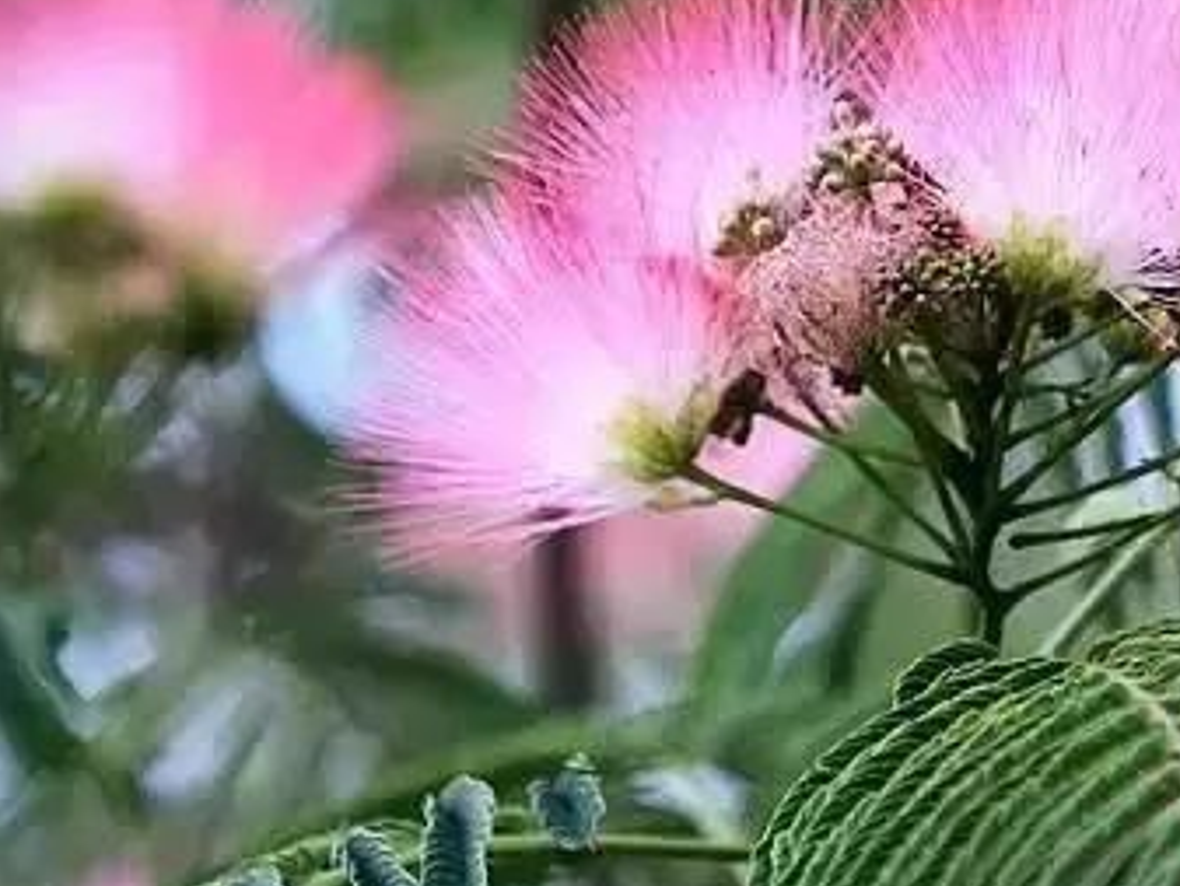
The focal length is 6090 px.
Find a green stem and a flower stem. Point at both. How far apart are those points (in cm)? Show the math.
Green stem: pixel (1167, 457), depth ≈ 55.6 cm
Flower stem: pixel (821, 527), depth ≈ 57.1 cm
Difference across the image ≈ 3.2 cm
Depth difference = 57.1 − 55.6 = 1.5 cm
Total distance = √(difference across the image² + depth difference²) = √(3.2² + 1.5²) = 3.5 cm
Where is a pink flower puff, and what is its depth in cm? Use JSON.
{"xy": [863, 225], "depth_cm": 55.2}
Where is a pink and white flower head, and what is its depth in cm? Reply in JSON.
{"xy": [1101, 113], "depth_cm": 55.6}
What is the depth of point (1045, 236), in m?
0.552
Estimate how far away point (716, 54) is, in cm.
57.8
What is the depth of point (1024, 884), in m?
0.501
